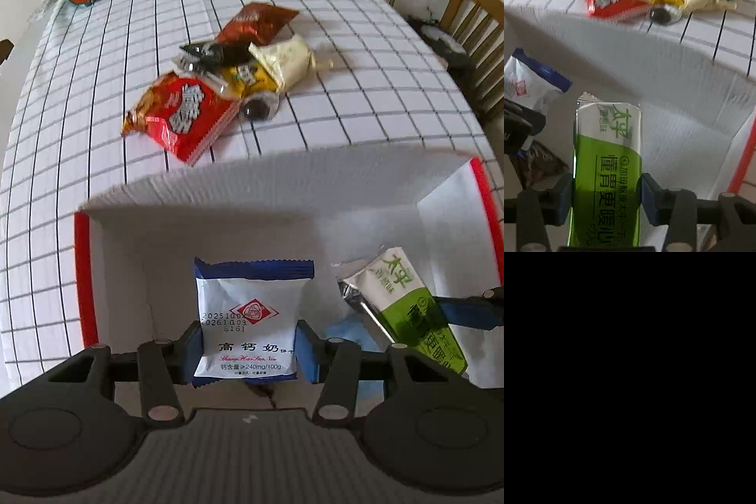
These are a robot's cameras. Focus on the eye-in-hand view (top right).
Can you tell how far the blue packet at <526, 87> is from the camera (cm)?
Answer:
18.1 centimeters
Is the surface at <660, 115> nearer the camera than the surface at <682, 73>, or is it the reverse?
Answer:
The surface at <682, 73>
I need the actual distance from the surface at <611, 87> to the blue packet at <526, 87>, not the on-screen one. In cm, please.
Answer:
11.9 centimeters
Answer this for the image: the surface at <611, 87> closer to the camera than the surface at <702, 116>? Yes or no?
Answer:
No
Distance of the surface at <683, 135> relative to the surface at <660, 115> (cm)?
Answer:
3.2 centimeters
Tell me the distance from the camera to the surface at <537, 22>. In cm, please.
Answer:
22.8 centimeters
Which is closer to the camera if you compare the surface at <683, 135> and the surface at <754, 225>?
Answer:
The surface at <754, 225>
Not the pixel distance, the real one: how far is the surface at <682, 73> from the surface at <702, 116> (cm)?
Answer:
6.5 centimeters
